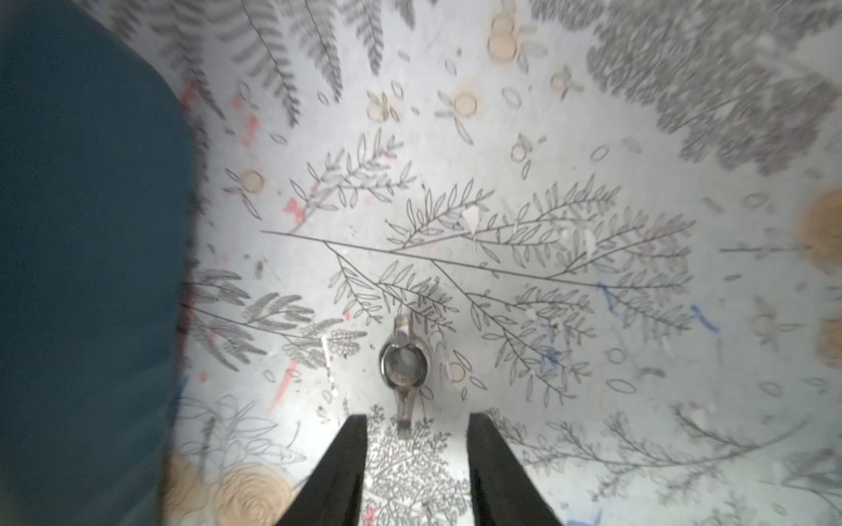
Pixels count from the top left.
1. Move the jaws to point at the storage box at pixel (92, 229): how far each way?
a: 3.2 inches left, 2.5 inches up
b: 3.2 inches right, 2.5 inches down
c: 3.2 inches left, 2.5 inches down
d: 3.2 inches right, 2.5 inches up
a
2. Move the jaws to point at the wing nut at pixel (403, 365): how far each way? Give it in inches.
0.2 inches left, 0.2 inches up
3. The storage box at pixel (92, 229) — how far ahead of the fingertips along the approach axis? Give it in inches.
0.2 inches
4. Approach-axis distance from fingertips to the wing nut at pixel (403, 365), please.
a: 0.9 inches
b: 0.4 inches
a
